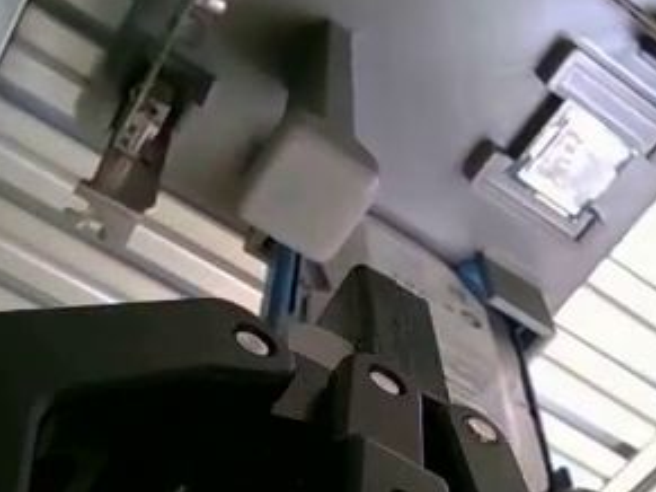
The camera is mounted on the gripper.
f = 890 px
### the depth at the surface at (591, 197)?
The camera is 14.2 in from the surface at (591, 197).

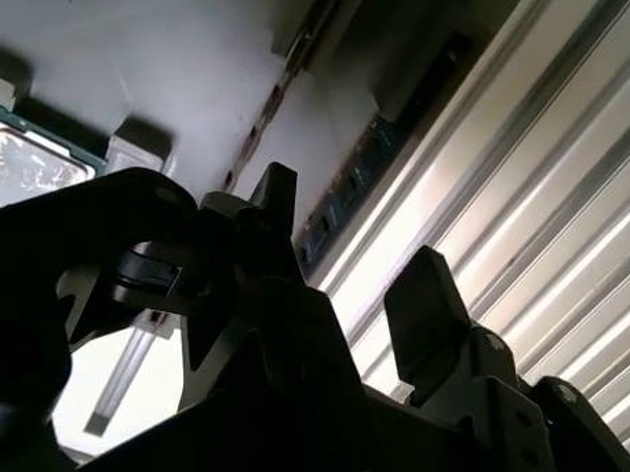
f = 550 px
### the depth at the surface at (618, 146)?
The camera is 7.6 in from the surface at (618, 146).

